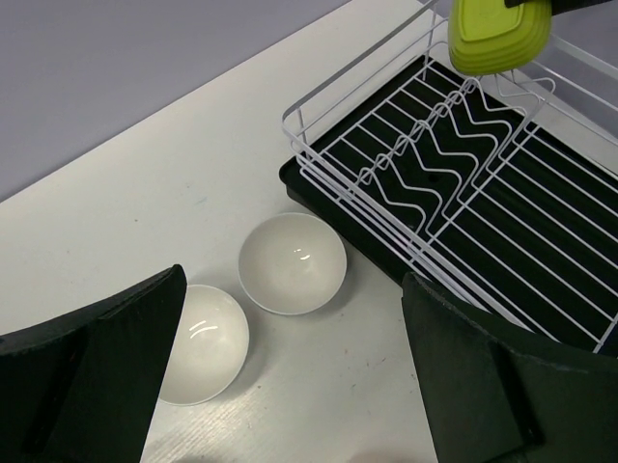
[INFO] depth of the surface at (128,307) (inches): 4.1
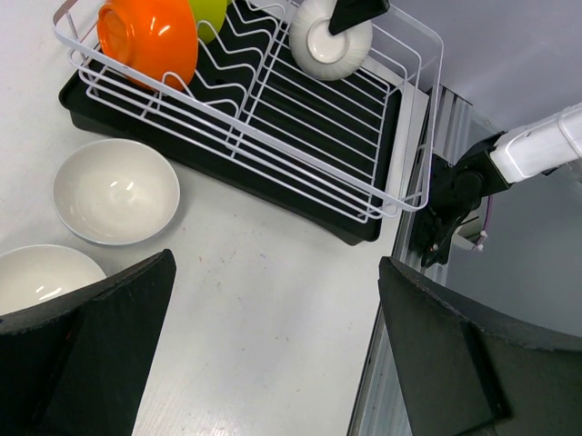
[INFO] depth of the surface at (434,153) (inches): 25.5
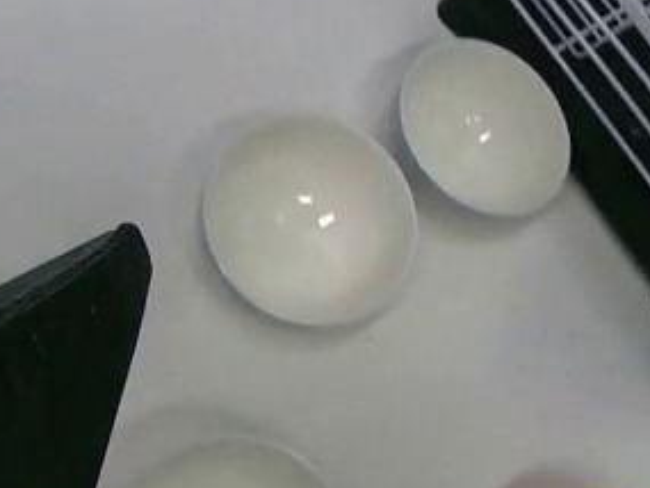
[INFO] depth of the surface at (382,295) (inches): 18.9
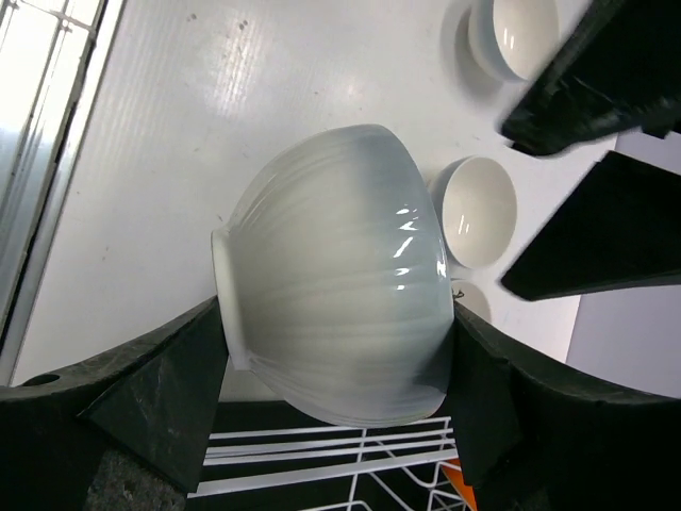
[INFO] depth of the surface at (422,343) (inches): 4.8
